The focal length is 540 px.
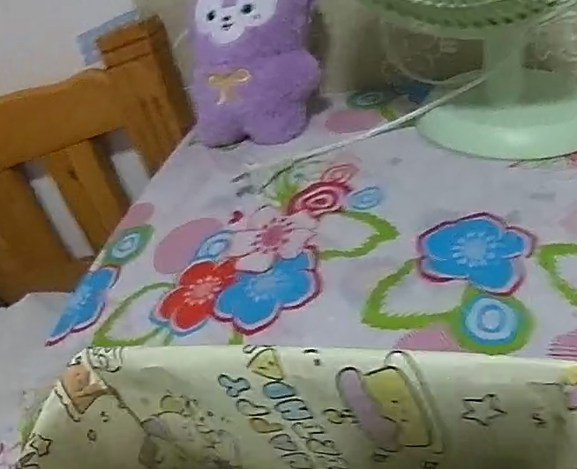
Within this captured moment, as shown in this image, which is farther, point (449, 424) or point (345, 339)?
point (345, 339)

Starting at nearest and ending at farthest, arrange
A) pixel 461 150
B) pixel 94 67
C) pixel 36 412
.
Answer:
pixel 36 412 < pixel 461 150 < pixel 94 67

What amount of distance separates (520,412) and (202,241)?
31.6cm

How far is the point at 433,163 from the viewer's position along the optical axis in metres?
0.434

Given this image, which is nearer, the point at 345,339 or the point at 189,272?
the point at 345,339

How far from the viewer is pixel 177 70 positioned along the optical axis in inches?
24.75

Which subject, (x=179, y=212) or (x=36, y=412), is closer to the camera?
(x=36, y=412)

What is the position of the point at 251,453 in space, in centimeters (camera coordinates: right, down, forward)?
(-1.7, 8.6, 20.7)

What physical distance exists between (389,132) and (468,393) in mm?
374

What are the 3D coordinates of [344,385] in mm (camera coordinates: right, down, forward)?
(18, 49, 170)

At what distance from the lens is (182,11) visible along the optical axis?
58.8cm

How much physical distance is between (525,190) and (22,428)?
0.396 m

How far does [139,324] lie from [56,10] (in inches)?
18.65

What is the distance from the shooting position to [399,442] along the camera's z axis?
0.577 ft

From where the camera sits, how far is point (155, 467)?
230 mm

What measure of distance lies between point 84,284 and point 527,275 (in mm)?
344

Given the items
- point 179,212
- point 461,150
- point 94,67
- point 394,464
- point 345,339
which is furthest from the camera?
point 94,67

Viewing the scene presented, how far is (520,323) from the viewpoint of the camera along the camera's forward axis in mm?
276

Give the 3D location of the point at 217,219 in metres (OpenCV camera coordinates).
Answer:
(-0.059, -0.014, 0.448)

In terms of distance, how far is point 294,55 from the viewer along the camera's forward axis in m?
0.505

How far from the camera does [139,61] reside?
585 mm

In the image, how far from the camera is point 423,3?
34.4 centimetres

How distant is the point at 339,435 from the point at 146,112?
0.527 meters
